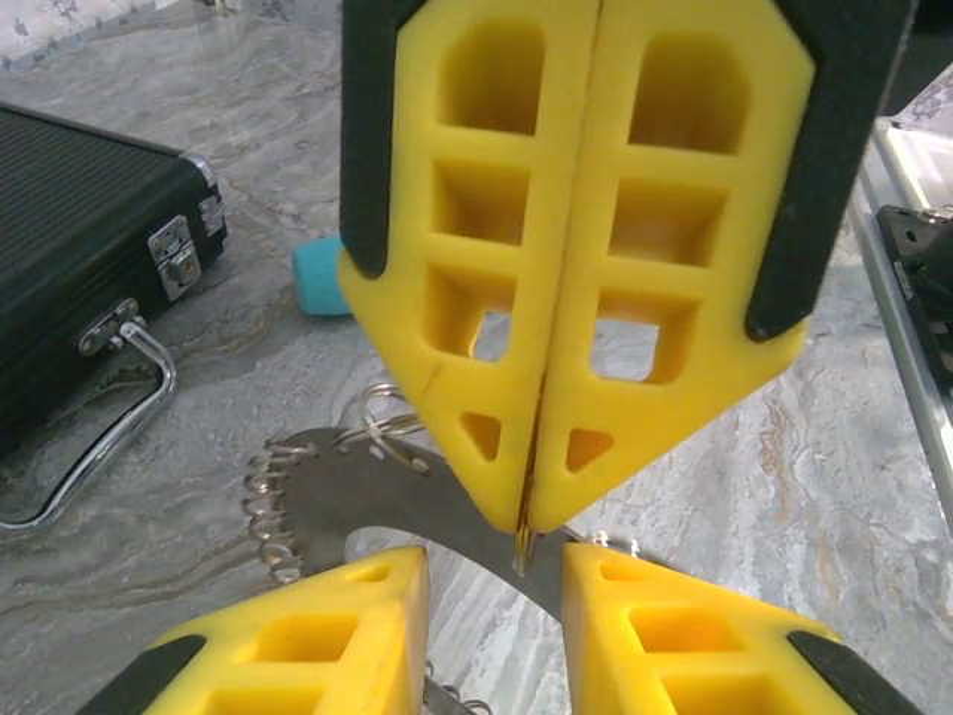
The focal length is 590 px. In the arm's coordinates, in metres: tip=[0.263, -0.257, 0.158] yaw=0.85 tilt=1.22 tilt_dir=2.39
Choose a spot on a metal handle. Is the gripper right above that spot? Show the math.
Metal handle: at (124, 431)
Where the gripper would land: (491, 578)
Gap right in the picture ~ -0.154 m
Gap up in the picture ~ 0.116 m
Picture right, in the arm's axes = (cos(yaw), sin(yaw)) = (cos(0.85), sin(0.85)) = (0.660, 0.751)
Picture up, in the arm's axes = (-sin(yaw), cos(yaw)) = (-0.751, 0.660)
Move = gap right * picture right + gap up * picture up = -0.154 * (0.660, 0.751) + 0.116 * (-0.751, 0.660) = (-0.189, -0.039) m
Goal = tip + move = (0.263, -0.257) + (-0.189, -0.039) = (0.074, -0.296) m
Distance to move = sqrt((-0.189)**2 + (-0.039)**2) = 0.193 m
Lined up (within 0.02 m)? 0.193 >= 0.02, so no
